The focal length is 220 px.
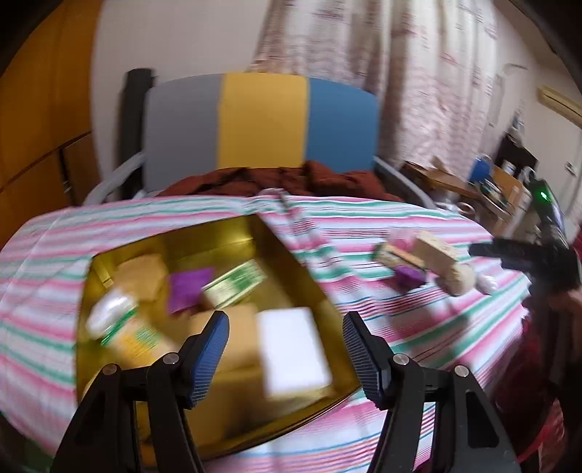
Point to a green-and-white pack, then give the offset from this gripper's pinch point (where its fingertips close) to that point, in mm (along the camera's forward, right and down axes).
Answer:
(235, 284), offset (114, -56, -1)

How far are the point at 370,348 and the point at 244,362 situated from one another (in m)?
0.158

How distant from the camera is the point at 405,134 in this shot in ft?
2.940

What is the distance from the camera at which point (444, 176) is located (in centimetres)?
100.2

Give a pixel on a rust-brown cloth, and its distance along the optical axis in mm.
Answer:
(291, 180), 811 mm

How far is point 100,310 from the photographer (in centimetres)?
18.7

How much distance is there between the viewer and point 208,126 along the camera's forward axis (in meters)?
0.813

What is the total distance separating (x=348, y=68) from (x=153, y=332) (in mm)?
1371

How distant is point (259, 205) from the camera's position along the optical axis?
1.525 feet

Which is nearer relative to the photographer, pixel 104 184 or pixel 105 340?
pixel 105 340

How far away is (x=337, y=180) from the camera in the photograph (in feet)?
2.137

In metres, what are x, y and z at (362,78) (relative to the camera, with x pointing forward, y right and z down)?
(0.889, 0.420, -0.961)

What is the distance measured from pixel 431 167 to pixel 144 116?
63.02 inches

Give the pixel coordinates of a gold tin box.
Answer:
[287,255]

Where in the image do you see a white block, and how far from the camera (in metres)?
(293, 358), 0.197 metres

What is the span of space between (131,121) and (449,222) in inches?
56.05

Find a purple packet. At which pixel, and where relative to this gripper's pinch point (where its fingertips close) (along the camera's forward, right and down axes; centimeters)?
(187, 291), offset (11.8, -11.7, 1.0)

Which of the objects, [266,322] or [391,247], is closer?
[266,322]

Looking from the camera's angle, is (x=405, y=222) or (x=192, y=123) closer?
(x=405, y=222)

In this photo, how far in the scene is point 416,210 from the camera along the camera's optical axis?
55.1 centimetres

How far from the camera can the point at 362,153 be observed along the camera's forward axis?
38.39 inches

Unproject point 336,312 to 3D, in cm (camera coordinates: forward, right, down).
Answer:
(21.2, 5.0, 5.7)
